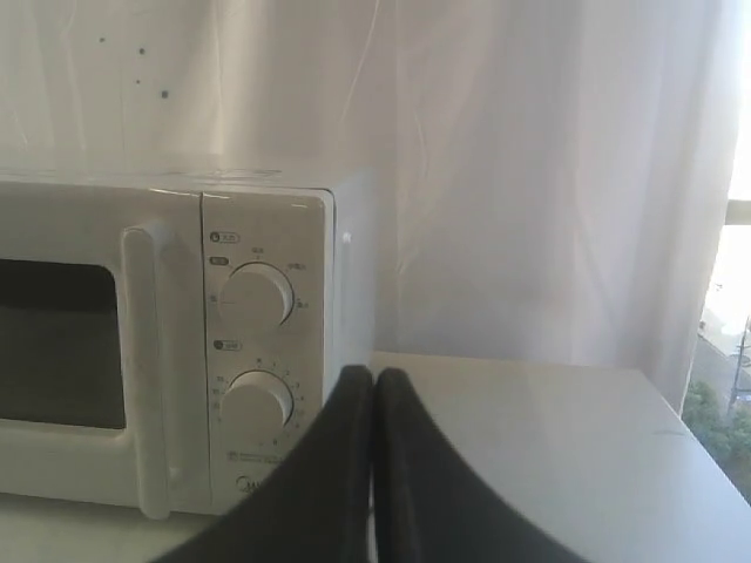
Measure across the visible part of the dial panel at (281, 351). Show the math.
Physical span ≈ 8.0 cm
Opposite edges: (207, 353), (329, 351)
Span in the image = sqrt((329 - 207)^2 + (353 - 351)^2) = 122 px
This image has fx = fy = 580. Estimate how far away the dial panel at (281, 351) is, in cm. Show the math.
Distance = focal length * physical span / span in the image = 580 * 8.0 / 122 = 38.0 cm
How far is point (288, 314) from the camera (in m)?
0.36
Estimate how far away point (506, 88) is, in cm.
71.7
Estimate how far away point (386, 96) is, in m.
0.74
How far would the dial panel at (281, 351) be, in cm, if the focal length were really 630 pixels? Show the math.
Distance = focal length * physical span / span in the image = 630 * 8.0 / 122 = 41.3 cm
